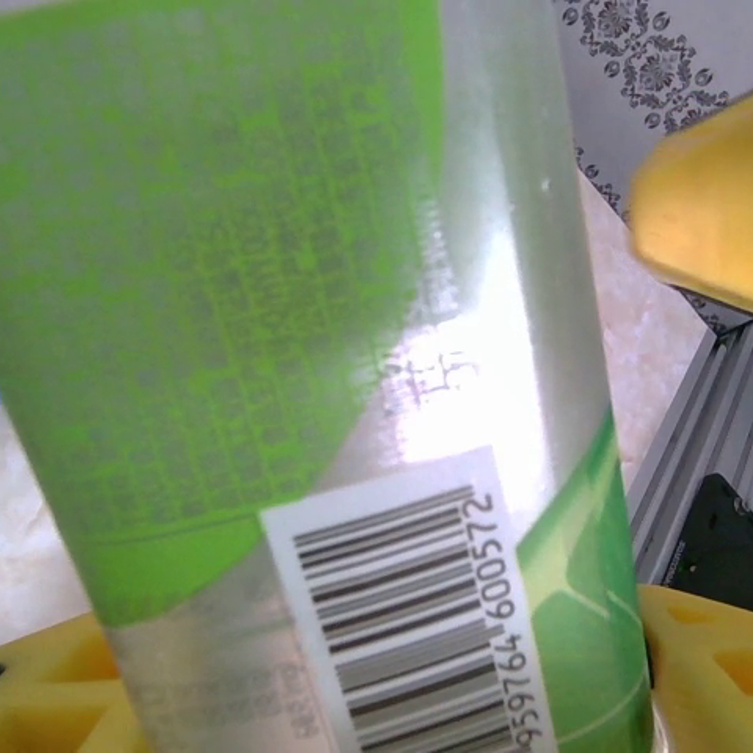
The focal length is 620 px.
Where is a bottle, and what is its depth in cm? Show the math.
Location: (301, 375)
Opposite edges: (17, 423), (601, 344)
Apparent span = √((601 - 17)² + (423 - 344)²) = 589 px
Actual span ≈ 5.0 cm
Distance = focal length · actual span / apparent span = 620 · 5.0 / 589 = 5.3 cm
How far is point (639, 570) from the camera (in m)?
0.421
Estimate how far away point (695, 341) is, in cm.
55.5
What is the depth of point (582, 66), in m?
0.571
